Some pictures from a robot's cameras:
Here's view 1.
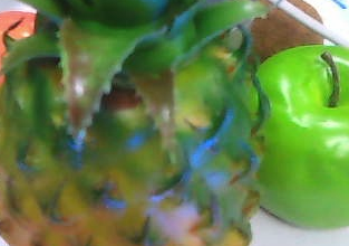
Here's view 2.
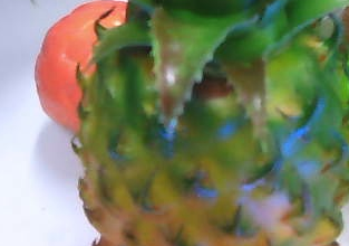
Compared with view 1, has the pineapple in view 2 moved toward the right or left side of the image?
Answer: Right
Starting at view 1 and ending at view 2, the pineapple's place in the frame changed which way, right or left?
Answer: Right
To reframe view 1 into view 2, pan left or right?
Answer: Left
